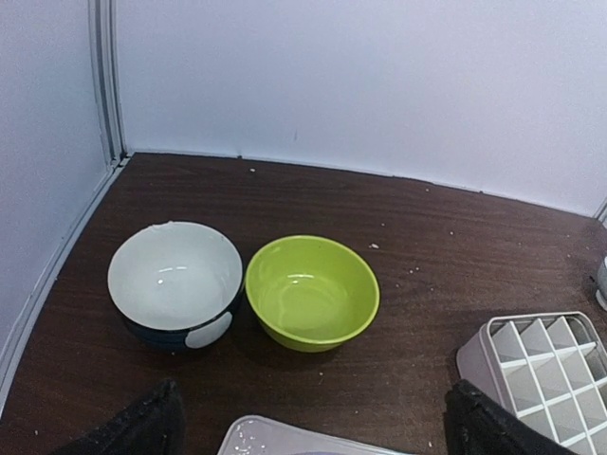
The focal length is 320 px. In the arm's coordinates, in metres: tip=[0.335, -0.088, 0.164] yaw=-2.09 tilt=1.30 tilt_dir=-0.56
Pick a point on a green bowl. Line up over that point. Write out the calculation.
Green bowl: pixel (313, 291)
Spot straight below the gripper: below the picture
Gap right in the picture ≈ 0.020 m
Gap up in the picture ≈ 0.162 m
Picture right, in the arm's axes = (cos(yaw), sin(yaw)) = (cos(-2.09), sin(-2.09)) = (-0.496, -0.868)
Picture up, in the arm's axes = (-sin(yaw), cos(yaw)) = (0.868, -0.496)
Move = gap right × picture right + gap up × picture up = 0.020 × (-0.496, -0.868) + 0.162 × (0.868, -0.496) = (0.131, -0.098) m
New position = tip + move = (0.335, -0.088) + (0.131, -0.098) = (0.466, -0.186) m
Length of the move = √(0.131² + (-0.098)²) = 0.164 m
Lined up before the move (within 0.02 m)? 0.164 ≥ 0.02, so no
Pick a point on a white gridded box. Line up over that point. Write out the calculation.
White gridded box: pixel (541, 364)
Spot straight below the gripper: below the picture
Gap right in the picture ≈ 0.245 m
Gap up in the picture ≈ 0.070 m
Picture right, in the arm's axes = (cos(yaw), sin(yaw)) = (cos(-2.09), sin(-2.09)) = (-0.496, -0.868)
Picture up, in the arm's axes = (-sin(yaw), cos(yaw)) = (0.868, -0.496)
Move = gap right × picture right + gap up × picture up = 0.245 × (-0.496, -0.868) + 0.070 × (0.868, -0.496) = (-0.061, -0.247) m
New position = tip + move = (0.335, -0.088) + (-0.061, -0.247) = (0.274, -0.335) m
Length of the move = √((-0.061)² + (-0.247)²) = 0.254 m
Lined up before the move (within 0.02 m)? 0.254 ≥ 0.02, so no
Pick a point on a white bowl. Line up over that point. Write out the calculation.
White bowl: pixel (175, 274)
Spot straight below the gripper: below the picture
Gap right in the picture ≈ -0.110 m
Gap up in the picture ≈ 0.150 m
Picture right, in the arm's axes = (cos(yaw), sin(yaw)) = (cos(-2.09), sin(-2.09)) = (-0.496, -0.868)
Picture up, in the arm's axes = (-sin(yaw), cos(yaw)) = (0.868, -0.496)
Move = gap right × picture right + gap up × picture up = -0.110 × (-0.496, -0.868) + 0.150 × (0.868, -0.496) = (0.185, 0.021) m
New position = tip + move = (0.335, -0.088) + (0.185, 0.021) = (0.520, -0.067) m
Length of the move = √(0.185² + 0.021²) = 0.186 m
Lined up before the move (within 0.02 m)? 0.186 ≥ 0.02, so no
